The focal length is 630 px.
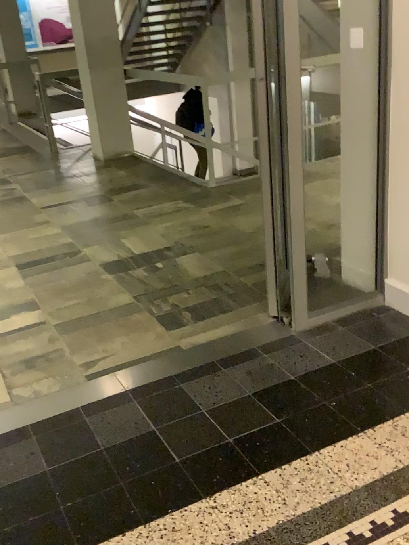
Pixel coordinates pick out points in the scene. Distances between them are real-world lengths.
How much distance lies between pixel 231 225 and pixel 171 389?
1.96 metres

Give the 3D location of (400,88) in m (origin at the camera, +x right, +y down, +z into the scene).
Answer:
(0.79, -0.74, 2.56)

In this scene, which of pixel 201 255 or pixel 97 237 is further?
pixel 97 237

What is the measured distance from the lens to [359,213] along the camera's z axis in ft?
9.85

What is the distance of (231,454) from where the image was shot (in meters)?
2.11

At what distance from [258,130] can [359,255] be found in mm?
852

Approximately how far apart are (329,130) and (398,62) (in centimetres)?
147

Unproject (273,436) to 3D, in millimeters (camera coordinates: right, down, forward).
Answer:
(233, 560, 2174)

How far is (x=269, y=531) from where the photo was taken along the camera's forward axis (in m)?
1.79

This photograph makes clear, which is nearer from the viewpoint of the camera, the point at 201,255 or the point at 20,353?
the point at 20,353

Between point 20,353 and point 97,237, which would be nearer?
point 20,353

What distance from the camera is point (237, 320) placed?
296 cm

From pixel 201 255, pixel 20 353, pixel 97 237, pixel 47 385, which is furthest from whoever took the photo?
pixel 97 237

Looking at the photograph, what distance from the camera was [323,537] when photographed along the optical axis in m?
1.76

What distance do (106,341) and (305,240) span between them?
121 centimetres

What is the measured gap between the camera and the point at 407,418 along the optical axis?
2188mm

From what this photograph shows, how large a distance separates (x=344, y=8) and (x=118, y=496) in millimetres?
2109

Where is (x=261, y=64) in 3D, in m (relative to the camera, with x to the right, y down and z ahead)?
(0.22, -0.82, 2.49)

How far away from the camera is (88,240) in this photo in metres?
4.23

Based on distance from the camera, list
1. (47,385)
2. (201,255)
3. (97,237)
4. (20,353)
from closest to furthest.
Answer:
(47,385)
(20,353)
(201,255)
(97,237)

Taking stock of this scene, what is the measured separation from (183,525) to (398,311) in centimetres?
151

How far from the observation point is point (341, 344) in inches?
105

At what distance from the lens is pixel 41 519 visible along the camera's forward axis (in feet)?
6.25
